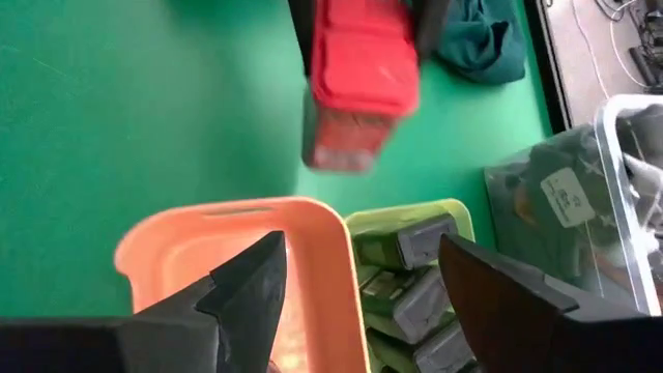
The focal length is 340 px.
fingers to the orange tray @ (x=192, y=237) how far
Reply in plain English. Answer: From the fingertips, the distance to the orange tray comes to 0.199 metres.
How far is the red lid @ (x=378, y=16) from the end effector fingertips? Reply in plain English. Answer: From the fingertips, the distance to the red lid @ (x=378, y=16) comes to 0.113 metres.
